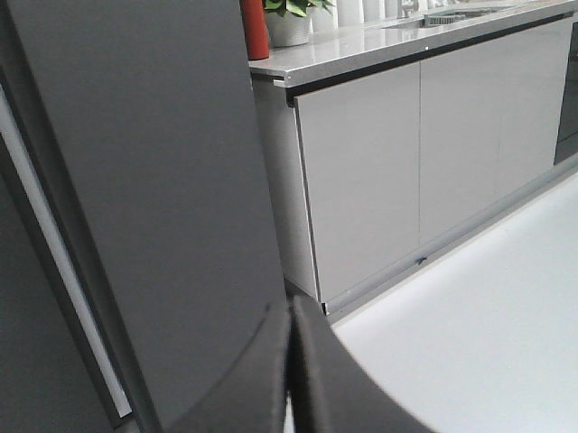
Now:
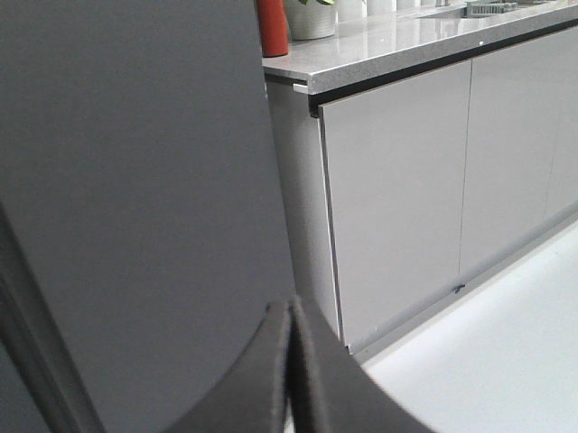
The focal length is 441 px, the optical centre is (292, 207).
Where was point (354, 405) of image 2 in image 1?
on the gripper
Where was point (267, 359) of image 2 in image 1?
on the gripper
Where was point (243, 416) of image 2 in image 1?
on the gripper
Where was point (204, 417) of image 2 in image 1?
on the gripper
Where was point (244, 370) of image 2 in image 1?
on the gripper
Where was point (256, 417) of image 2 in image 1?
on the gripper
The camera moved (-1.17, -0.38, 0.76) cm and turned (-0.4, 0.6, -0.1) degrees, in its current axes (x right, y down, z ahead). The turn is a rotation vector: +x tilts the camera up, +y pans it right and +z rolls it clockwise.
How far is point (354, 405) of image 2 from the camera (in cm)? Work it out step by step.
Same point in image 1: it moves with the camera, so can't triangulate
Depth by eye ≈ 6.9 cm
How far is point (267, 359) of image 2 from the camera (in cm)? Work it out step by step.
Same point in image 1: it moves with the camera, so can't triangulate
Depth by eye ≈ 8.3 cm
